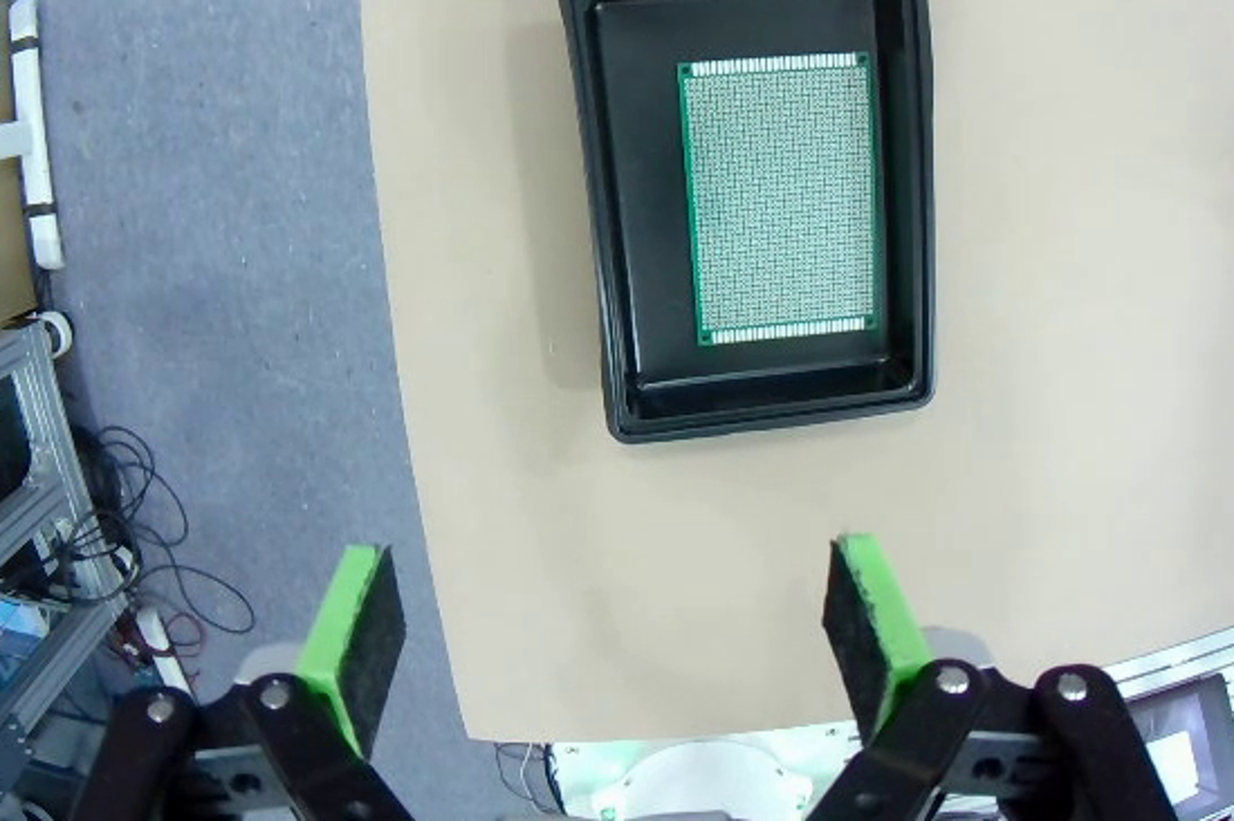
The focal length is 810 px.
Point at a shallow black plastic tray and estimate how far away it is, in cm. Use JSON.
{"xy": [645, 16], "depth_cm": 30.7}
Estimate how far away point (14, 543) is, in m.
1.042
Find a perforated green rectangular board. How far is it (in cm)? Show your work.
Pixel: (779, 131)
Edge pixels: (774, 56), (794, 335)
Apparent size = sqrt((794 - 774)^2 + (335 - 56)^2) = 280 px
True size: about 11.9 cm
Depth = focal length * true size / apparent size = 810 * 11.9 / 280 = 34.4 cm
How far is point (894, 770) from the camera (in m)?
0.080
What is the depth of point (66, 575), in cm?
120.9
